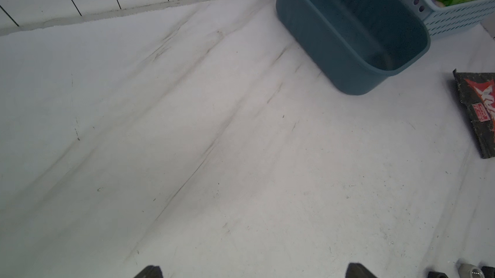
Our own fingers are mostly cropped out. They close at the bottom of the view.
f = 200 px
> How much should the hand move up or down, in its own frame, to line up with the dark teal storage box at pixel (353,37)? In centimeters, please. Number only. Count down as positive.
-11.7
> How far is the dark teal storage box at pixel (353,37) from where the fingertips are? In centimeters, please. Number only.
42.8
